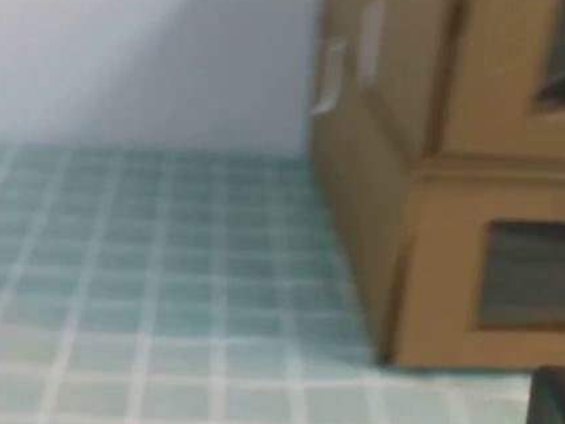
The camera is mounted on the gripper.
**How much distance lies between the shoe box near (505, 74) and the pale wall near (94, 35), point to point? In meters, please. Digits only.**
0.438

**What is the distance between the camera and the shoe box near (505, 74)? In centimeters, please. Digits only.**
42.8

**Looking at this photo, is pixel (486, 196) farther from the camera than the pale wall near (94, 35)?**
No

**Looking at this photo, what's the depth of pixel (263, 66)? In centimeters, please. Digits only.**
77.6

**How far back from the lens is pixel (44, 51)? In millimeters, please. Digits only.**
748

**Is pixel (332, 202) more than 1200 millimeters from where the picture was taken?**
No

